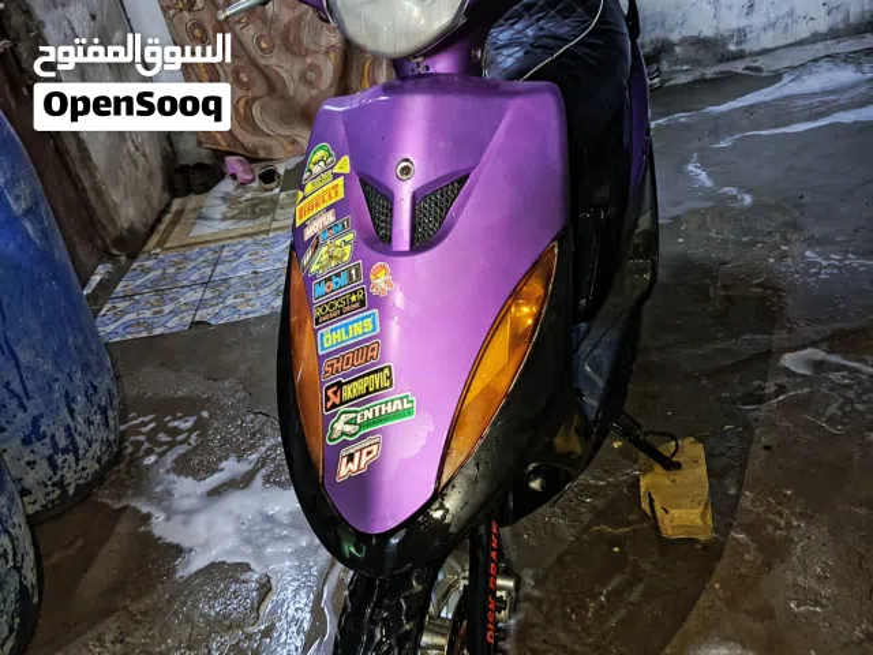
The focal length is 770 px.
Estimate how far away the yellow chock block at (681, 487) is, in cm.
146.4
